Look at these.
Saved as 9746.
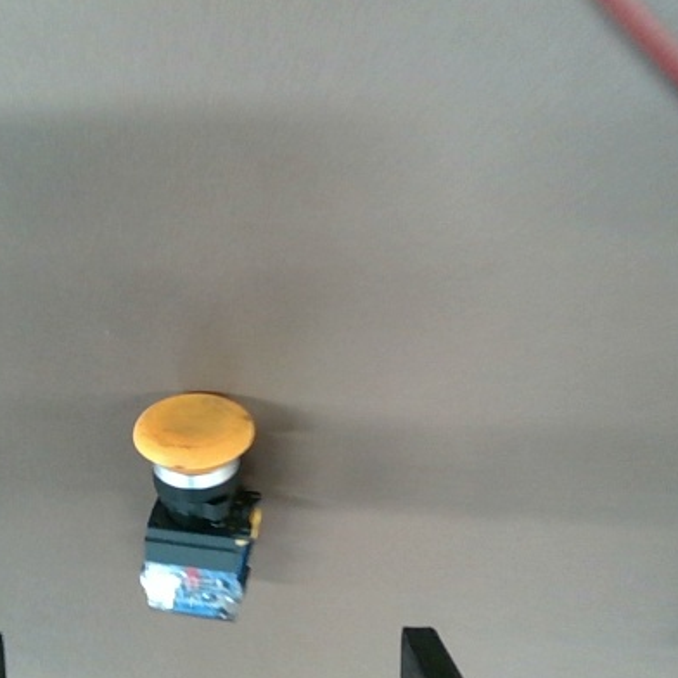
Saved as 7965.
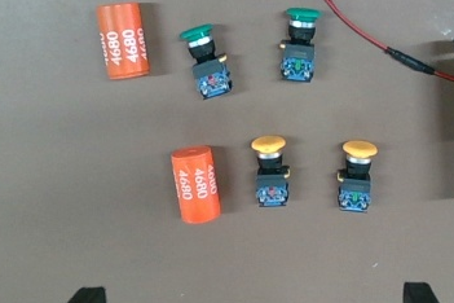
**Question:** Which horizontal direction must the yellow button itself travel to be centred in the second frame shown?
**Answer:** Left

